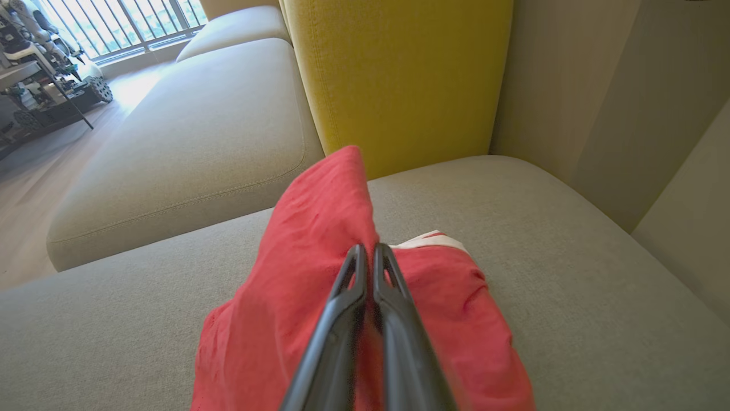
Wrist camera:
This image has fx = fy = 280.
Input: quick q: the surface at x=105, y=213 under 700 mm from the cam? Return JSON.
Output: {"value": true}
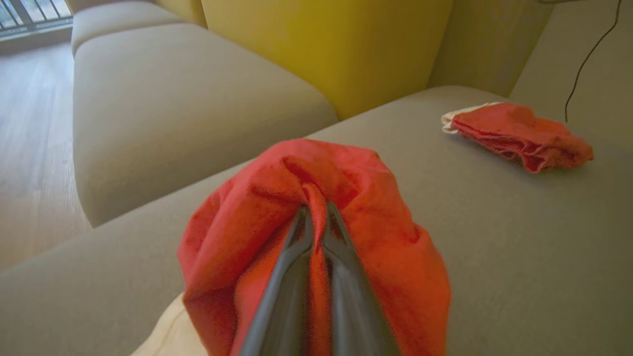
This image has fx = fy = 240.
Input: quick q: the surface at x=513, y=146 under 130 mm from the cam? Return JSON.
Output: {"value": false}
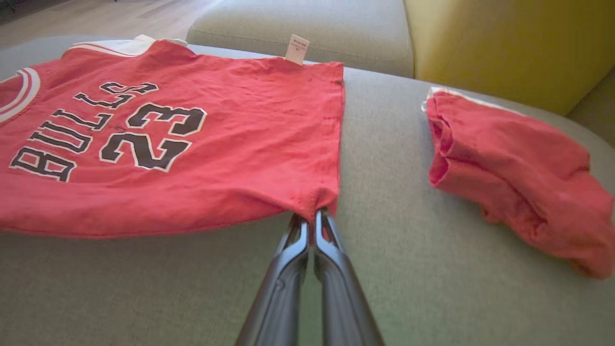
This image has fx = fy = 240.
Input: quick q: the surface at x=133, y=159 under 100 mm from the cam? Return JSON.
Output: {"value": false}
